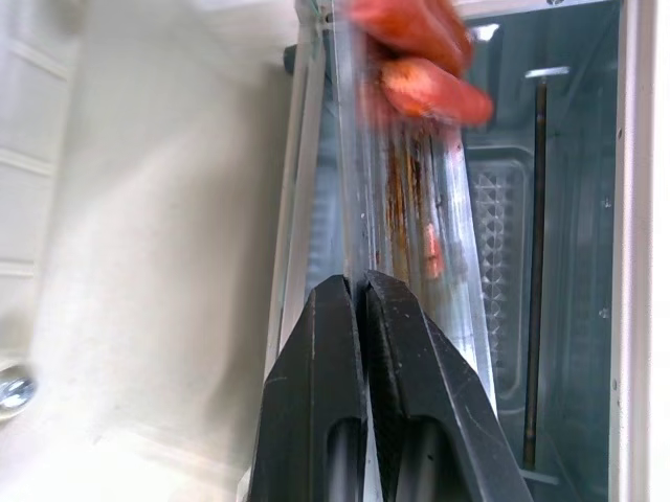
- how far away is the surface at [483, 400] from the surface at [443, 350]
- about 0.9 centimeters
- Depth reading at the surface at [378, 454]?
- about 6.8 centimeters
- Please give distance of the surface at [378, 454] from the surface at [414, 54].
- about 10.7 centimeters
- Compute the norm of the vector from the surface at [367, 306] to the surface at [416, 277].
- about 6.4 centimeters
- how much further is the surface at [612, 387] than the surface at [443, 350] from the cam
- about 10.8 centimeters
